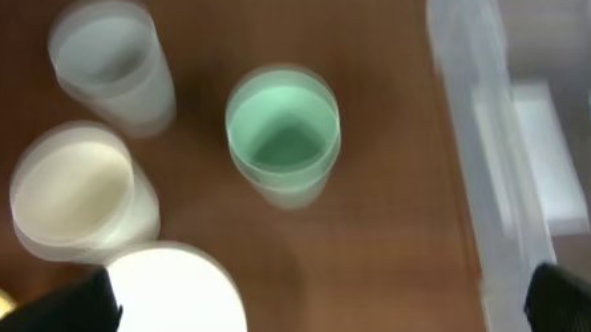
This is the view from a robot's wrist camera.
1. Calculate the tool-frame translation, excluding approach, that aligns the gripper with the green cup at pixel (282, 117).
Go 3.6 centimeters to the left and 6.9 centimeters down.
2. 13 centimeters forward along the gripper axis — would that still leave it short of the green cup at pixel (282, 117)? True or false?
true
